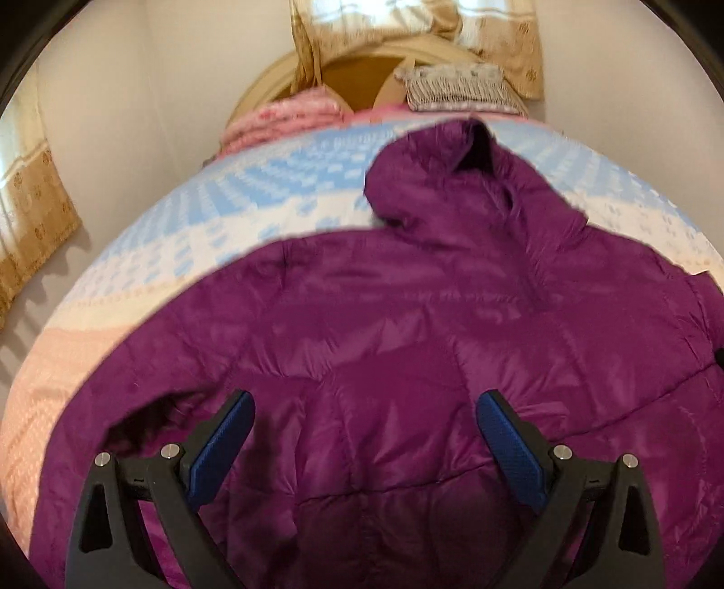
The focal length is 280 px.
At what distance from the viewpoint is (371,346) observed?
0.153 meters

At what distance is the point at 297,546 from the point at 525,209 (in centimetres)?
31.2

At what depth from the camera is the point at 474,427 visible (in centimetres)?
11.1

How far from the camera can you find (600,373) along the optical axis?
0.111 metres

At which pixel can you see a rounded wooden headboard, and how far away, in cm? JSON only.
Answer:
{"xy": [362, 73], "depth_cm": 107.7}

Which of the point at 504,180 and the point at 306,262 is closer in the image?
the point at 306,262

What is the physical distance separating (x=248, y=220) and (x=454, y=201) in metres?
0.265

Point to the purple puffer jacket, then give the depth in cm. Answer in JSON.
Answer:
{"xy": [407, 326], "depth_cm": 16.0}

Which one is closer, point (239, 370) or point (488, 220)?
point (239, 370)

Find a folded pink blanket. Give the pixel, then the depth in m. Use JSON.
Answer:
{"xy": [289, 117], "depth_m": 0.939}

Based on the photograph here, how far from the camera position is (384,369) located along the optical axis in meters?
0.141

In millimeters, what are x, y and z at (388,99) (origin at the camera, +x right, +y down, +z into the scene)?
(130, -1135, 1184)

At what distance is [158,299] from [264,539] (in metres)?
0.278

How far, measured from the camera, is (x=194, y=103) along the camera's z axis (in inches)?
45.80

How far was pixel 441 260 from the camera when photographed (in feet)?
0.650

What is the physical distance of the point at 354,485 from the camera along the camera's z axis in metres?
0.099

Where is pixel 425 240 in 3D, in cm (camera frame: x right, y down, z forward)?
(4.8, -5.6, 21.3)

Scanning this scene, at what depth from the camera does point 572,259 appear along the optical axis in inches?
7.07

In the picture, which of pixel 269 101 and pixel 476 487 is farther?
pixel 269 101
